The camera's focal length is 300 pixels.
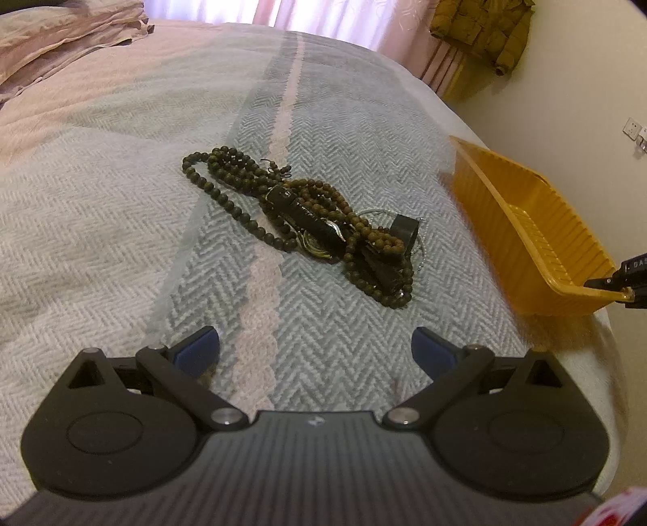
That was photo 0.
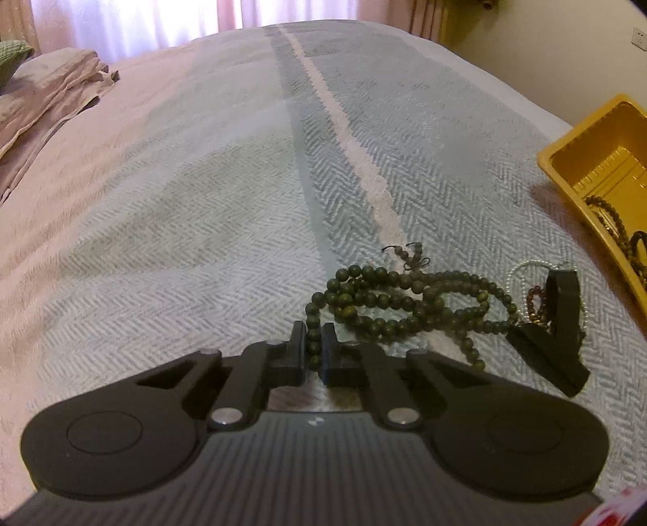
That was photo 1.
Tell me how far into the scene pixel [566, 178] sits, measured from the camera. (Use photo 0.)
1.053 m.
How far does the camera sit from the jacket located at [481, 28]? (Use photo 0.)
1.210 m.
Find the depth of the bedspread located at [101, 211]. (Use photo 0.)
0.180 m.
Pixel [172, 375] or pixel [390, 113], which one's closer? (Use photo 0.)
Pixel [172, 375].
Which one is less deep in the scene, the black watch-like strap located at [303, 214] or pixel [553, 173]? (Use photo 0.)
The black watch-like strap located at [303, 214].
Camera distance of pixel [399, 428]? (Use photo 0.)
0.056 m.
